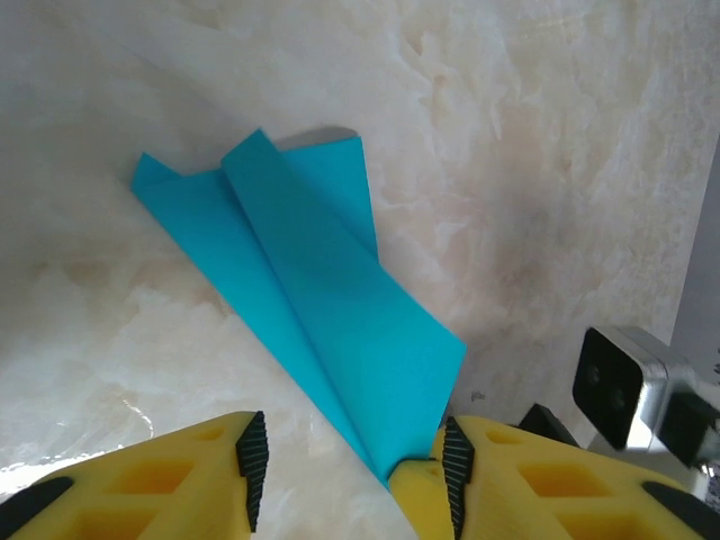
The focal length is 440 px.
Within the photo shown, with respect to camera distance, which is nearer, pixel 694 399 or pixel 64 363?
pixel 64 363

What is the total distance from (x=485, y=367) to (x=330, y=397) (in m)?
0.12

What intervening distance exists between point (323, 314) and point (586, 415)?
5.43 inches

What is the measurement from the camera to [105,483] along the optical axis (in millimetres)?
63

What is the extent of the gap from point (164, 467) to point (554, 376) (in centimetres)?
31.2

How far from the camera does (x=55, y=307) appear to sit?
110 mm

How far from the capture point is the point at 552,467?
0.07 m

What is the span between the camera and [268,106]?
139 mm

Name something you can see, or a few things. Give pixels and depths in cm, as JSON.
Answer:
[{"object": "paper plane", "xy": [326, 326], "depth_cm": 15.2}]

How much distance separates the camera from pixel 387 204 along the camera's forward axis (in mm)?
180

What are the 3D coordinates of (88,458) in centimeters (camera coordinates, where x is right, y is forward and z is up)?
(-7.3, 12.2, -5.1)

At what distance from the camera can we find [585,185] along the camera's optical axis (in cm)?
30.3

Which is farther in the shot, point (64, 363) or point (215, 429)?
point (64, 363)

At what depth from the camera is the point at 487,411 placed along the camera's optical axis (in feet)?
0.88

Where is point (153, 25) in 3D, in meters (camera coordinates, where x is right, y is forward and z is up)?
(-0.052, 0.114, 0.064)

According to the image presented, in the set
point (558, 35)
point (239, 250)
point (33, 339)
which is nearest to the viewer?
point (33, 339)

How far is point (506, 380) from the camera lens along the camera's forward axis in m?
0.28

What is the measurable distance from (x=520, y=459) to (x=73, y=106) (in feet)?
0.40
